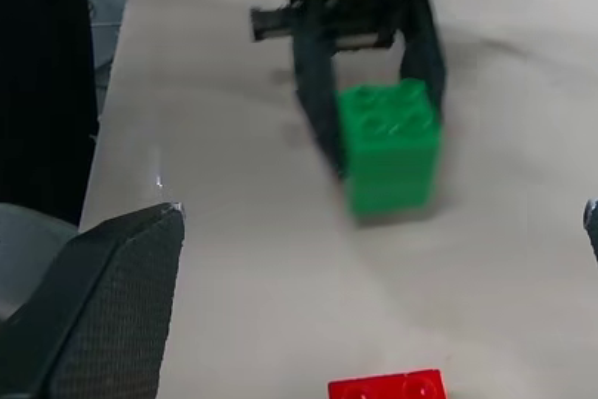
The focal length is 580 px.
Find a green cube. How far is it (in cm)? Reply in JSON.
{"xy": [392, 135], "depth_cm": 19.8}
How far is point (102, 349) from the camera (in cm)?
6.7
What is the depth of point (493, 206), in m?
0.231
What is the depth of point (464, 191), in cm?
23.6
